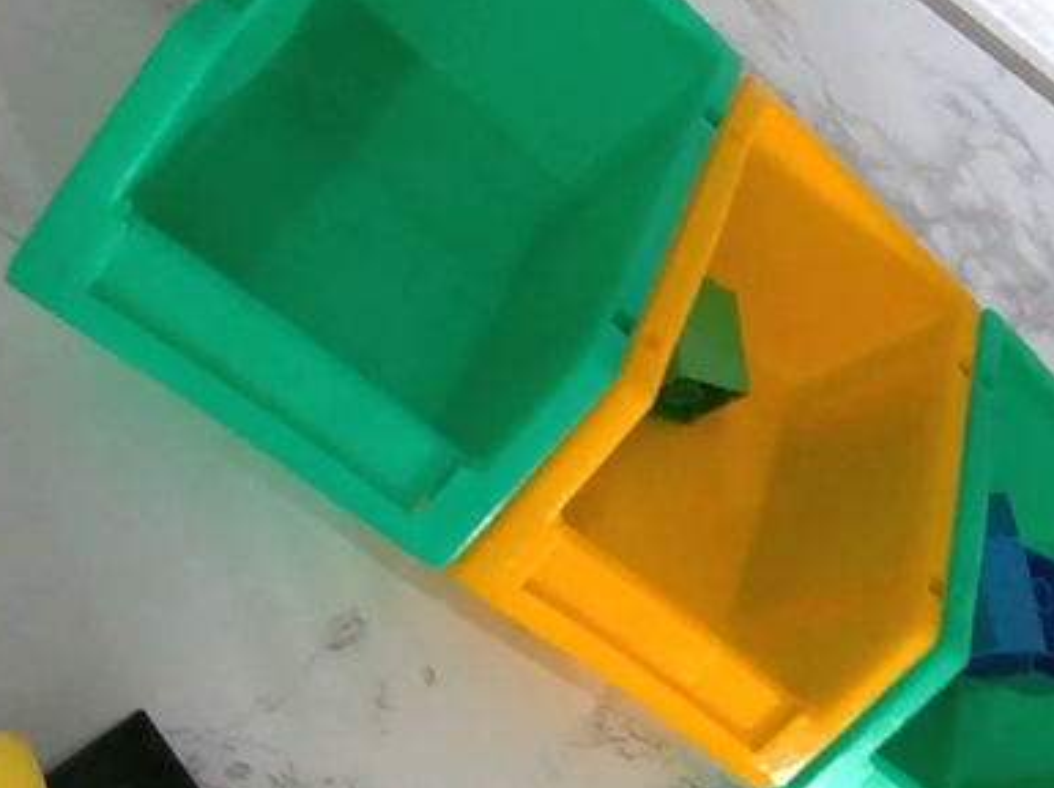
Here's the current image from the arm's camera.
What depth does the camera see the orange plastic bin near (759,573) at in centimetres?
36.6 cm
